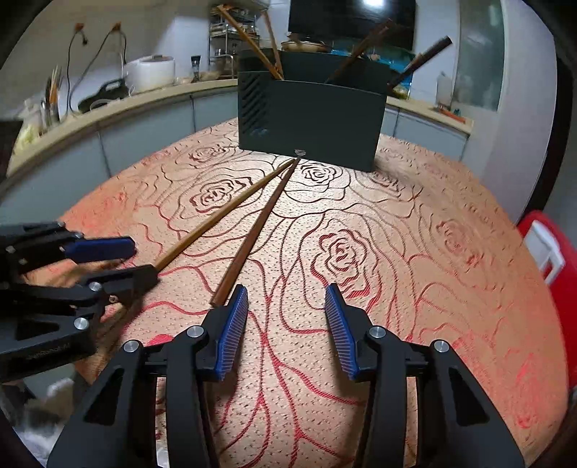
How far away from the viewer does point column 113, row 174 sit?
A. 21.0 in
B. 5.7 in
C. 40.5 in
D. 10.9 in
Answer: A. 21.0 in
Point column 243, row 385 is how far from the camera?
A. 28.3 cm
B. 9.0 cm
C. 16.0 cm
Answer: B. 9.0 cm
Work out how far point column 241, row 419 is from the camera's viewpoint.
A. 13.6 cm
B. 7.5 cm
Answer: B. 7.5 cm
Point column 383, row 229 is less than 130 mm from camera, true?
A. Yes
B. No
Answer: B. No
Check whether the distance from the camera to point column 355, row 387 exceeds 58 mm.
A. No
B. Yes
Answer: B. Yes
